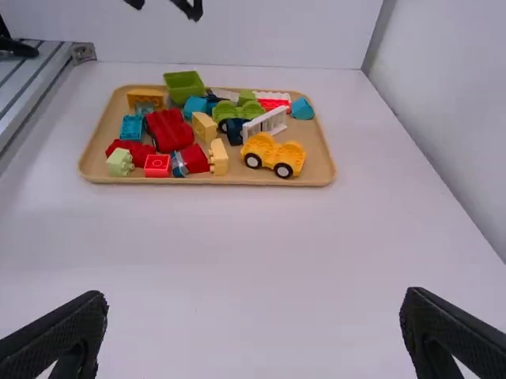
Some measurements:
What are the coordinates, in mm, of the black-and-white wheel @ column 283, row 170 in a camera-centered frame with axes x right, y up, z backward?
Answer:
(43, 34, -456)
